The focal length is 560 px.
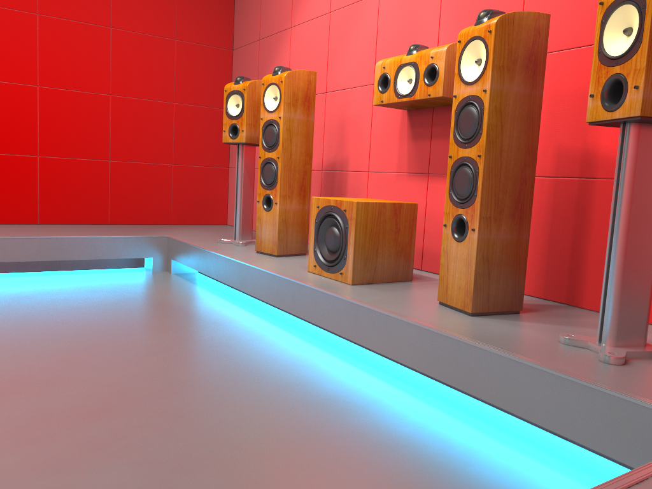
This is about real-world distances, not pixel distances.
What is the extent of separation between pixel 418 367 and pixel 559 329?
1.57 ft

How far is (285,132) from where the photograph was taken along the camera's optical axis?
307 cm

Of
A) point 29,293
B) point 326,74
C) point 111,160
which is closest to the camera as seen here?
point 29,293

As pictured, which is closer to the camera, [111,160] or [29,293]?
[29,293]

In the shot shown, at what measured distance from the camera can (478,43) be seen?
6.31ft

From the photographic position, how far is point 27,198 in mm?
4117

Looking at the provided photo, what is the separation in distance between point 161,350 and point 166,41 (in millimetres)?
3158

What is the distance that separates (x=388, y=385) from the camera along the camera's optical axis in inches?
76.6

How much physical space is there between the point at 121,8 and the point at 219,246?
2.19m

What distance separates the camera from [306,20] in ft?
12.6

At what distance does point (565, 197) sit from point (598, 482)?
1.19 metres

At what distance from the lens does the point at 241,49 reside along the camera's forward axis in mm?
4691

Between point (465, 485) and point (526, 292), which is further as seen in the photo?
point (526, 292)

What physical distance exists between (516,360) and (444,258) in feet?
2.12

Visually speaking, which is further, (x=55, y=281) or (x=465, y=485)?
(x=55, y=281)

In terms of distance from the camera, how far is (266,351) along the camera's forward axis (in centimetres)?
225

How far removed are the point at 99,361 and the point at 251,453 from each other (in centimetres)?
88

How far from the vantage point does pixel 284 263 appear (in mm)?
2938

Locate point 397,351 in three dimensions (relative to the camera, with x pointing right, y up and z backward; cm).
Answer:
(24, -36, -189)

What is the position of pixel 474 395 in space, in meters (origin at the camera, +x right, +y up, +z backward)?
(0.43, -0.43, -1.62)

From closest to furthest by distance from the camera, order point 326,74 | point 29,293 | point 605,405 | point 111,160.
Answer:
1. point 605,405
2. point 29,293
3. point 326,74
4. point 111,160

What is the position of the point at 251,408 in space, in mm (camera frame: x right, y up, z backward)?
(-224, -491, -1690)

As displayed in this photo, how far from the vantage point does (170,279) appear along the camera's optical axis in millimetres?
3659
